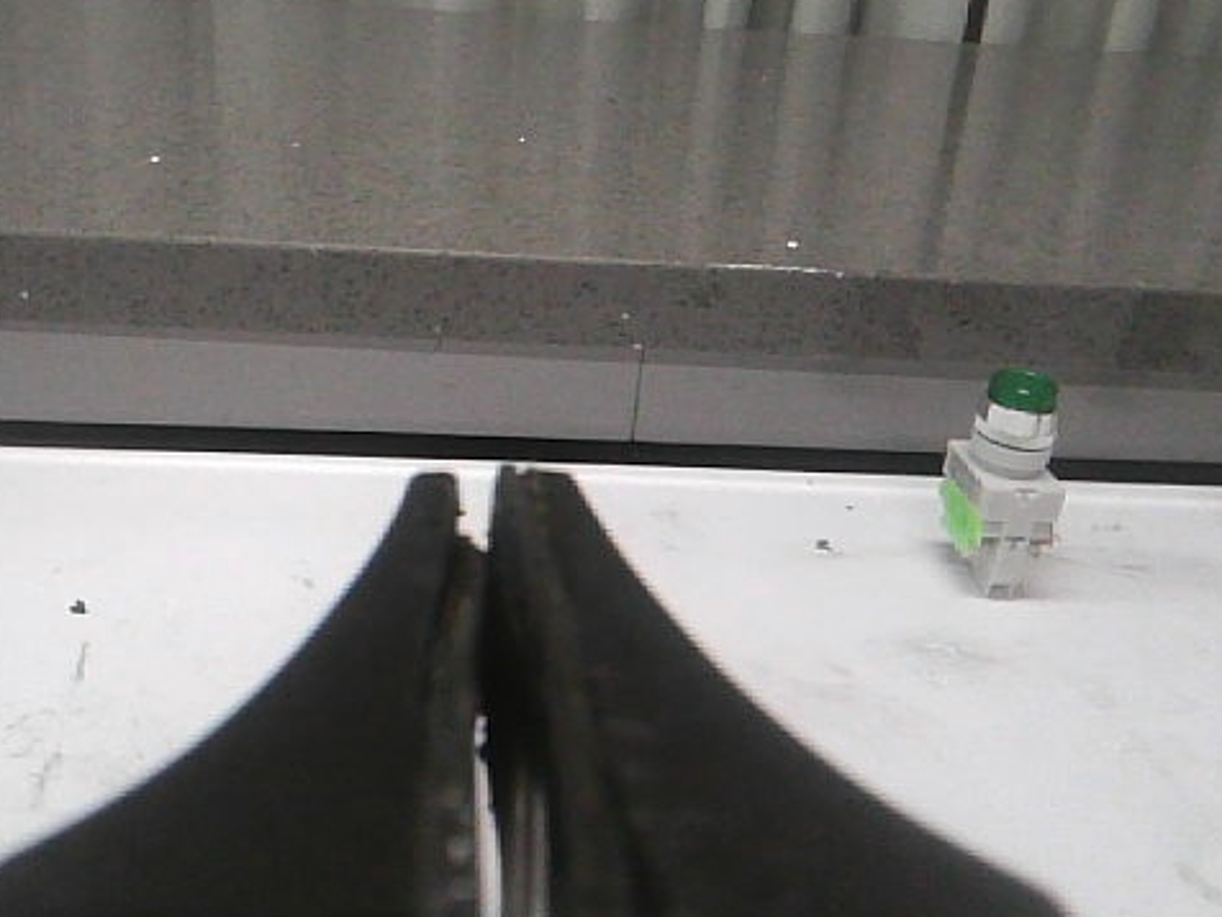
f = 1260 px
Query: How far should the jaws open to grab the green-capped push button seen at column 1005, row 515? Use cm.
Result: Around 4.1 cm, I'd say.
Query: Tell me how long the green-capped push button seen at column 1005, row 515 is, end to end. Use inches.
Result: It measures roughly 3.3 in.
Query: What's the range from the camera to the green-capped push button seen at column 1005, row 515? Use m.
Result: I'd say 0.457 m.
